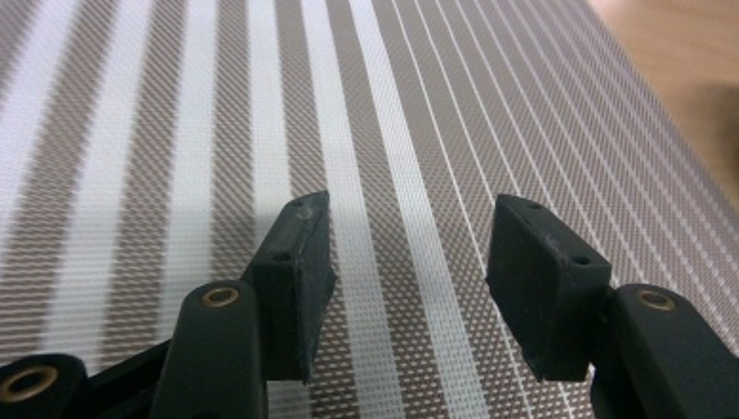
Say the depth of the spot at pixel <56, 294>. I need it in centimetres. I'd say 9.5 centimetres.
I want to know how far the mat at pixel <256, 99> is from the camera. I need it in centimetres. Approximately 14.3 centimetres.
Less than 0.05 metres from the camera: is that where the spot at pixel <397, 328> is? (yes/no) no
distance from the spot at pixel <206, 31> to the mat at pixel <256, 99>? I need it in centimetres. About 3.8 centimetres.
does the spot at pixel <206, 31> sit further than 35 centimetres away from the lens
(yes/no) no
